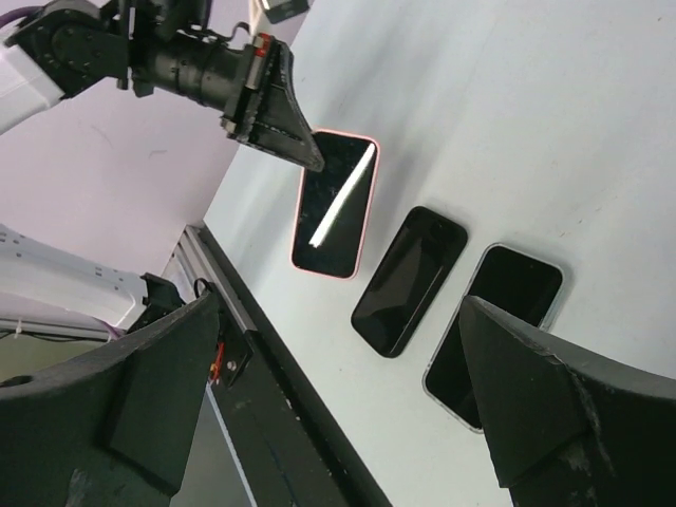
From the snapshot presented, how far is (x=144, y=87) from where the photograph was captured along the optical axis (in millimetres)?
405

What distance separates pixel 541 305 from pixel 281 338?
0.345 metres

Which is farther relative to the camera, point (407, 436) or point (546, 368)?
point (407, 436)

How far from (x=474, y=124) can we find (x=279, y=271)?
1.087 feet

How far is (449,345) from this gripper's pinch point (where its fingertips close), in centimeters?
24.7

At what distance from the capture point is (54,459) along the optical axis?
64 mm

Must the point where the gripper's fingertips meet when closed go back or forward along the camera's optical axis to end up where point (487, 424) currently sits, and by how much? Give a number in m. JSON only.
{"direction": "back", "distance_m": 0.029}

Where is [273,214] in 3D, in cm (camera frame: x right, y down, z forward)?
(-11.1, -6.5, 65.6)

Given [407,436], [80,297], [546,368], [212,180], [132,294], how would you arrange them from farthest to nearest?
[212,180] > [132,294] > [80,297] > [407,436] > [546,368]

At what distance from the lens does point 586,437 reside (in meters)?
0.072

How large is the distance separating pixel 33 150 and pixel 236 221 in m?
0.345

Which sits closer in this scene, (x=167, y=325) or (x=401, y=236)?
(x=167, y=325)

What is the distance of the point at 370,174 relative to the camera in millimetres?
408

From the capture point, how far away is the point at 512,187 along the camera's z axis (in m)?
0.375

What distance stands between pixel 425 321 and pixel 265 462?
28.0 centimetres

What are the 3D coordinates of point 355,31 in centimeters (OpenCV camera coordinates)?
(1.9, -34.4, 62.8)

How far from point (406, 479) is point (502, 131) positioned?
1.114 ft

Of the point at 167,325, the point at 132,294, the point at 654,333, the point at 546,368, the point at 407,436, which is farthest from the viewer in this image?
the point at 132,294

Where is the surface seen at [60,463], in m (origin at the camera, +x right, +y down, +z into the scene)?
(-0.045, 0.033, 0.066)

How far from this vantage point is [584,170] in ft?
1.094

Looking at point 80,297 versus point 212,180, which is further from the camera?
point 212,180

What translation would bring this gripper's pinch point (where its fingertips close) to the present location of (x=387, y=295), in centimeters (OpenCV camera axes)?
(4.8, 2.4, 28.4)

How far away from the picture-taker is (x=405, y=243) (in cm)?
43.5

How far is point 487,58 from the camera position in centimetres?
43.4

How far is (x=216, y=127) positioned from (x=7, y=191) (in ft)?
1.199

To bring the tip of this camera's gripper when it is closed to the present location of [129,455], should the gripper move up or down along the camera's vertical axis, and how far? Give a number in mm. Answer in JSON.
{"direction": "down", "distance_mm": 25}

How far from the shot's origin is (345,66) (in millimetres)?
621
